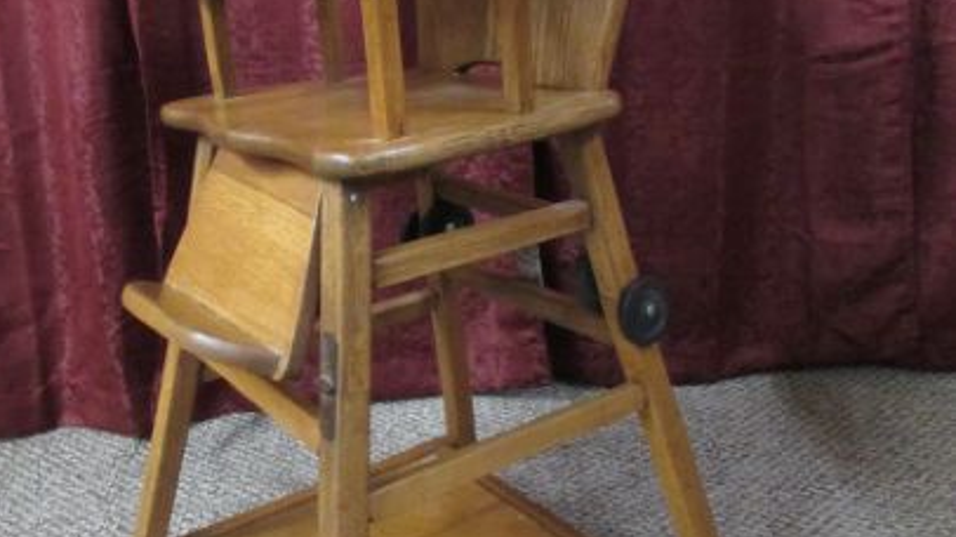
Question: please estimate depth for the chair seat at (347, 121)
No need to be exact.
Answer: 1.1 m

Question: please estimate depth for the point at (695, 55)
No need to be exact.
Answer: 1.5 m

Question: please estimate depth for the vintage wooden high chair at (295, 255)
No need to be exact.
Answer: 1.0 m

Question: please estimate depth for the point at (93, 133)
No need to be exact.
Answer: 1.5 m

